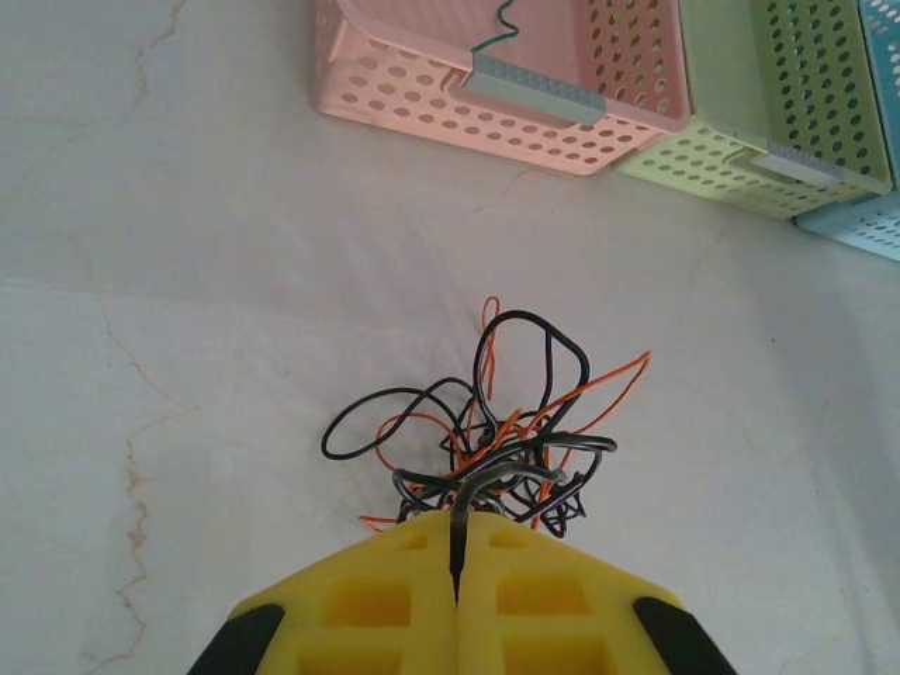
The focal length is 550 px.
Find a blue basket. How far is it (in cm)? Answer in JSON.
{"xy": [866, 224], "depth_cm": 46.2}
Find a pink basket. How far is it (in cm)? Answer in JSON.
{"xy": [395, 59], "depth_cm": 25.3}
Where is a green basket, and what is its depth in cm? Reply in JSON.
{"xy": [738, 151], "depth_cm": 35.5}
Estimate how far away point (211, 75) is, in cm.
28.3
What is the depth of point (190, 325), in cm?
25.3
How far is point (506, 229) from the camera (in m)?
0.345
